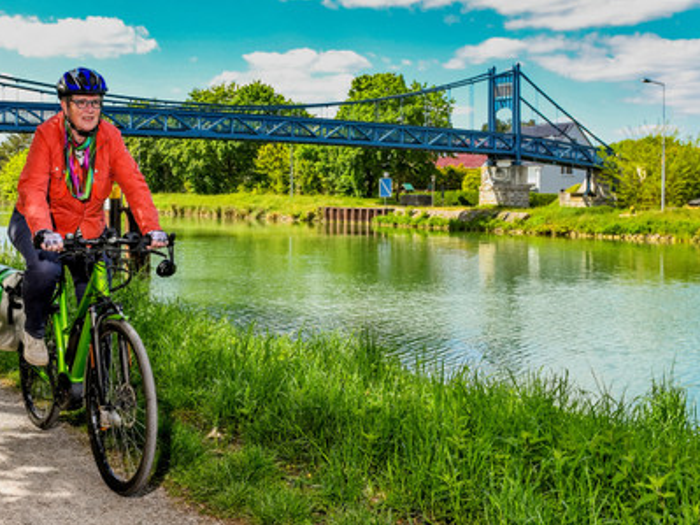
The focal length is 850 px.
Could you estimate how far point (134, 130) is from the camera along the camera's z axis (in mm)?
47222

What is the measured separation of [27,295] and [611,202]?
54085mm

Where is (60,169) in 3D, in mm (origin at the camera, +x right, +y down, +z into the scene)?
(-1369, -437, 3854)

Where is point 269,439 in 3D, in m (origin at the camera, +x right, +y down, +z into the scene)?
(-0.40, 0.87, 4.22)

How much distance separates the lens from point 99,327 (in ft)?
11.9

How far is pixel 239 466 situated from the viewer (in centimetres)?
378

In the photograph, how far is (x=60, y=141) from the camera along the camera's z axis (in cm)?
382

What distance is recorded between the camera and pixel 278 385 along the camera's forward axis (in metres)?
4.80

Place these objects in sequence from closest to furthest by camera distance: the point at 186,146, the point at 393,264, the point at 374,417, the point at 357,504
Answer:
the point at 357,504 → the point at 374,417 → the point at 393,264 → the point at 186,146

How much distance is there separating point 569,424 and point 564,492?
891mm

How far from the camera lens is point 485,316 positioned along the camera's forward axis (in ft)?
47.9

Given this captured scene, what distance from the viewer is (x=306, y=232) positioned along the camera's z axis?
4086 cm

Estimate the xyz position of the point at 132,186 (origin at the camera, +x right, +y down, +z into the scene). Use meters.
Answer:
(-1.02, -0.35, 3.89)

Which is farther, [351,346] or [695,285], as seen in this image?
[695,285]

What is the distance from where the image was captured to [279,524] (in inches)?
131

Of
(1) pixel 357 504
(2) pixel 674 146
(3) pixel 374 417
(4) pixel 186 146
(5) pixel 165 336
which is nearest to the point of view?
(1) pixel 357 504

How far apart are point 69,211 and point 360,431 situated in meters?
1.73

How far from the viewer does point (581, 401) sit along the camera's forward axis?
5944 millimetres

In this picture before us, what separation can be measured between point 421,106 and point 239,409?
198 ft

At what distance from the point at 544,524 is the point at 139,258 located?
1.96 m

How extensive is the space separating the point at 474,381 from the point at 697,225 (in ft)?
106

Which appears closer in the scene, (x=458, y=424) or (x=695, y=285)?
(x=458, y=424)

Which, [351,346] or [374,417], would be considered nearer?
[374,417]
